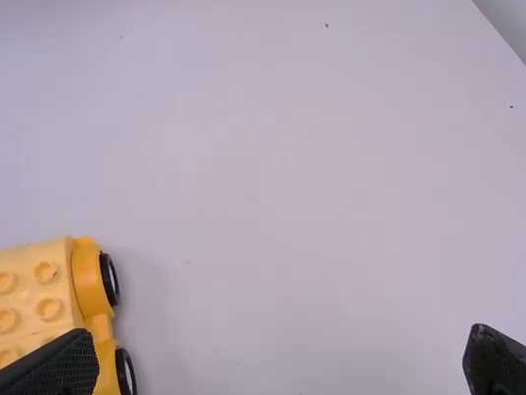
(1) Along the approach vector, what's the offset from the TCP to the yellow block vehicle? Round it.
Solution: 6 centimetres
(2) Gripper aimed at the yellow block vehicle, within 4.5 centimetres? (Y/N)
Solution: N
